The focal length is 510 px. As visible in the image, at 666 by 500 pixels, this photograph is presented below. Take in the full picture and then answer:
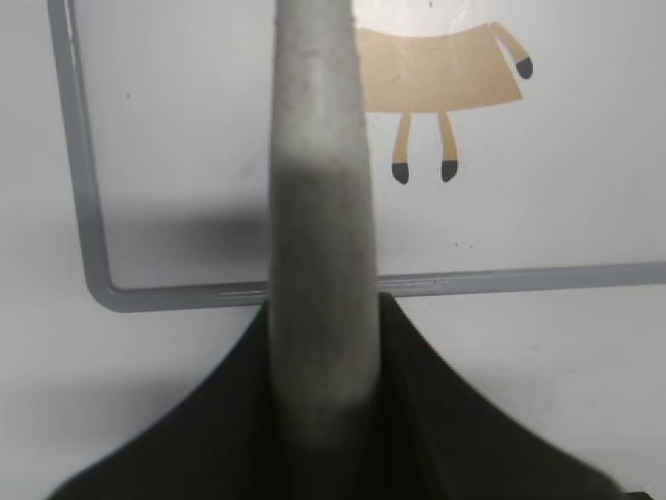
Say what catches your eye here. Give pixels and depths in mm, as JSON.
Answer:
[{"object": "grey knife handle", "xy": [317, 208], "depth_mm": 73}]

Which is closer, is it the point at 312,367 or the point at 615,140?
the point at 312,367

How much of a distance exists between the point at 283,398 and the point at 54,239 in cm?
12.8

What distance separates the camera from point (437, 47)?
0.157 metres

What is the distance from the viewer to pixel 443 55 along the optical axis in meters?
0.157

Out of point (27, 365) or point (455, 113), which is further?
point (27, 365)

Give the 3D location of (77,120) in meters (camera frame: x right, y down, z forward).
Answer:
(-0.081, -0.035, 0.161)

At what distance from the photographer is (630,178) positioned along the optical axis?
6.55 inches

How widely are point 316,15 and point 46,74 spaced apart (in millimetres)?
126

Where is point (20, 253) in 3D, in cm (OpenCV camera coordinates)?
(-10.6, 0.8, 17.4)

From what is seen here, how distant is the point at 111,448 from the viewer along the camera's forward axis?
0.624 feet

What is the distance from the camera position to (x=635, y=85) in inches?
6.30

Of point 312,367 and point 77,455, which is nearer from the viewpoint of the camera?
point 312,367

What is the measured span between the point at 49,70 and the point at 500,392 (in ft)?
0.614

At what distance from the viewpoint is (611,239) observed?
0.171m

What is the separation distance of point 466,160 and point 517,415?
9.7 centimetres

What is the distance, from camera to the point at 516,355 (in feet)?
0.607

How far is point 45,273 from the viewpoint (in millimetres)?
175
